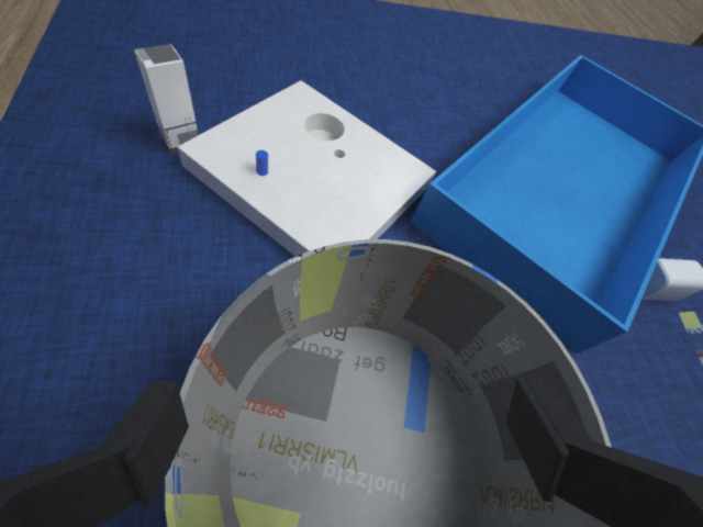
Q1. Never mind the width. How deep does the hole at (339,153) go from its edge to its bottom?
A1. 0.8 cm

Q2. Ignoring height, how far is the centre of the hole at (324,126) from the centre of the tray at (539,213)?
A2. 23.9 cm

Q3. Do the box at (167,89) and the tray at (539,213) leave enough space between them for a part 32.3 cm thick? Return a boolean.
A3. False

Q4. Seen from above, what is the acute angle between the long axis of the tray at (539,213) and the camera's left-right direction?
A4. 48°

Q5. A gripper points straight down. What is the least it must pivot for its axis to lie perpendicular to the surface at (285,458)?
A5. 0°

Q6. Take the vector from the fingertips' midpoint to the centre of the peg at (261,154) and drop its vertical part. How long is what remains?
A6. 18.8 cm

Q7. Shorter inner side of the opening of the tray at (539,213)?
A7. 15.0 cm

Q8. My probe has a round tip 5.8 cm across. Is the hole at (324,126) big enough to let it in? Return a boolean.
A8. False

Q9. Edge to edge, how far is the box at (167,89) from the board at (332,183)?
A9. 0.8 cm

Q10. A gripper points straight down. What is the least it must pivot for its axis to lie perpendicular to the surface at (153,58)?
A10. 1°

